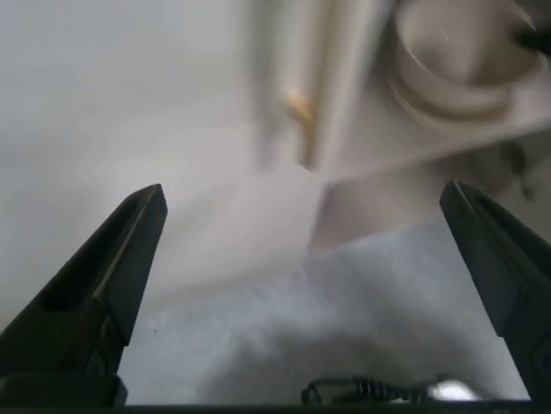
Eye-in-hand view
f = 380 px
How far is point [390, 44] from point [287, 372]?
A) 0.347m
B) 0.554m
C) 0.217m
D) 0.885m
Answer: B
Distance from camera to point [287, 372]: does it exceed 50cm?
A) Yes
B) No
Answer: A
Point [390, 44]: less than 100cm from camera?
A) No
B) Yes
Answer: B
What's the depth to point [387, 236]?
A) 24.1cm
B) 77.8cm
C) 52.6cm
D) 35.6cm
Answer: B
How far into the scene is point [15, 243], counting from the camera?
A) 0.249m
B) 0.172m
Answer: A
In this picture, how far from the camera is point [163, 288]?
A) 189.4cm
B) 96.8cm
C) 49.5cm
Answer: C
